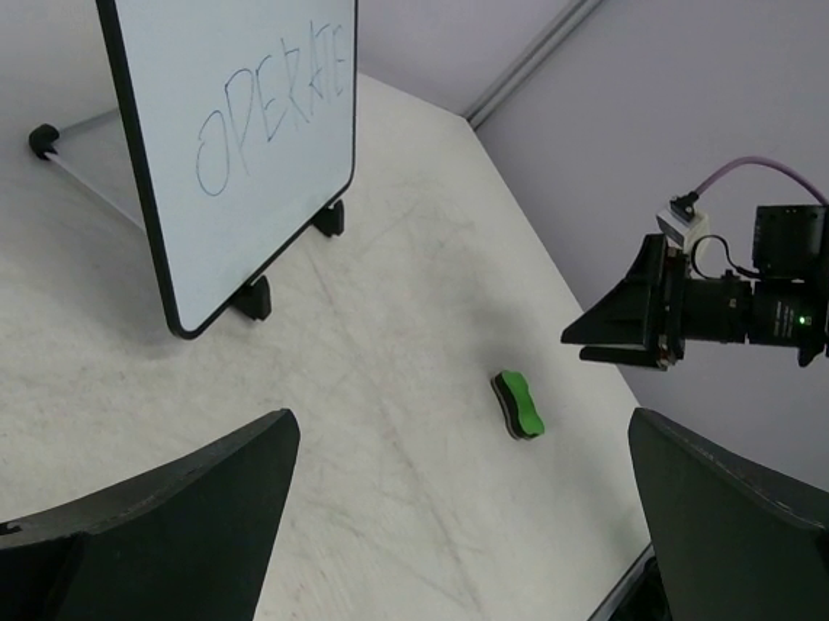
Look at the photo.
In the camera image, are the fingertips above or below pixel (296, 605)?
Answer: above
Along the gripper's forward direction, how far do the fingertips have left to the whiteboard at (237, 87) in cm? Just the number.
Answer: 24.5
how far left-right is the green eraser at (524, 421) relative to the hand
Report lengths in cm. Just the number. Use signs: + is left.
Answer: -5.8
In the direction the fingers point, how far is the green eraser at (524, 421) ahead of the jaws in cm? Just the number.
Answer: 22.6
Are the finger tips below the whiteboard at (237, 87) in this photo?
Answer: yes
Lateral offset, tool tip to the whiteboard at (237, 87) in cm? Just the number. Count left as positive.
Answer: 13.2
